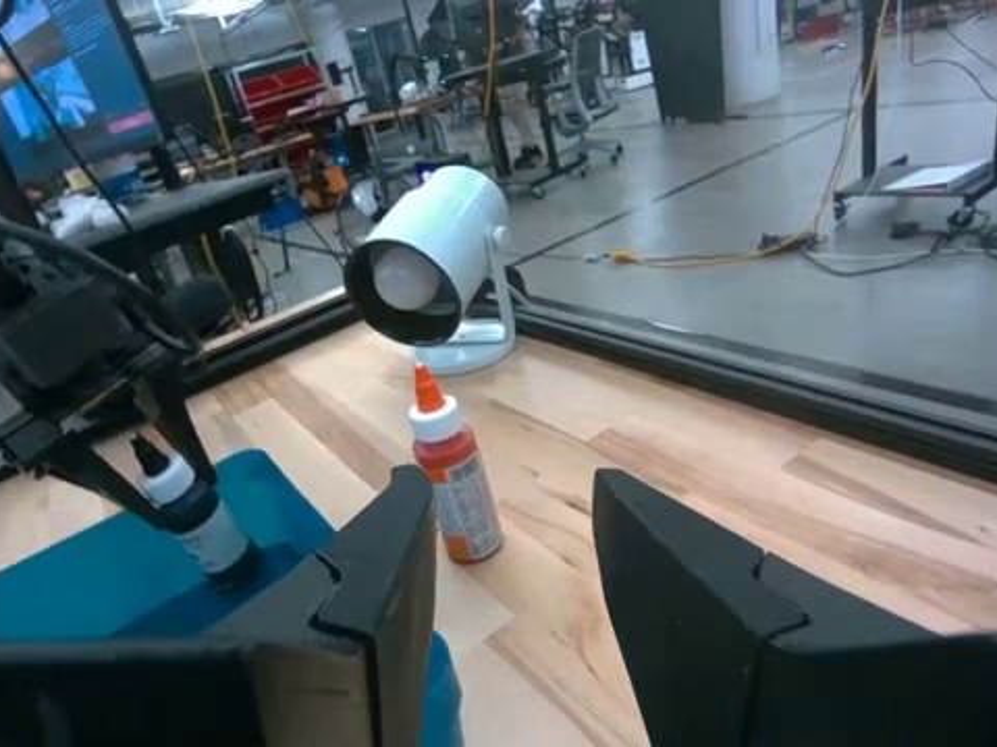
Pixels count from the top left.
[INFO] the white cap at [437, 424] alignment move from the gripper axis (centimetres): 1.8 to the left; 9.2 down
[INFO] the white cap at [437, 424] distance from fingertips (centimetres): 24.7
